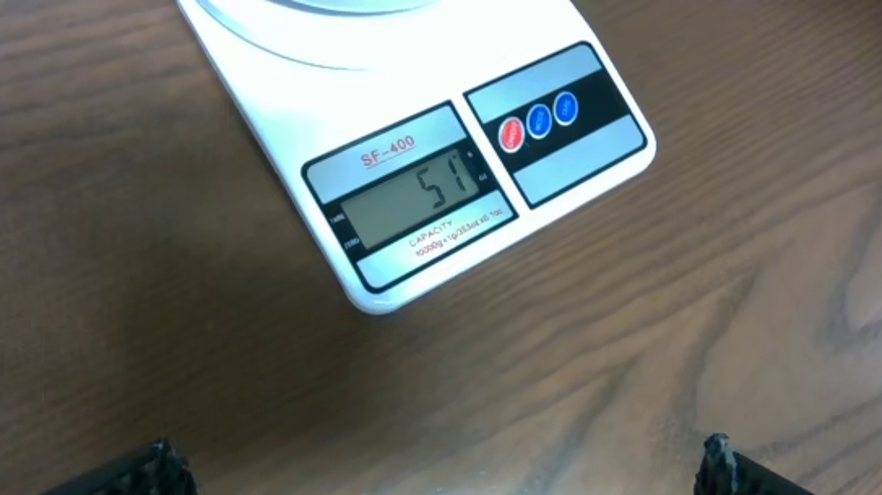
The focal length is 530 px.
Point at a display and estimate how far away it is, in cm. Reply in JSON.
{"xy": [436, 184], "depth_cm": 20.4}
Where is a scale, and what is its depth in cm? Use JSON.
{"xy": [444, 114], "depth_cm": 21.0}
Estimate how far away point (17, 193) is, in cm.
19.4
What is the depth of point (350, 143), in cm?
19.9
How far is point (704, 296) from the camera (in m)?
0.229
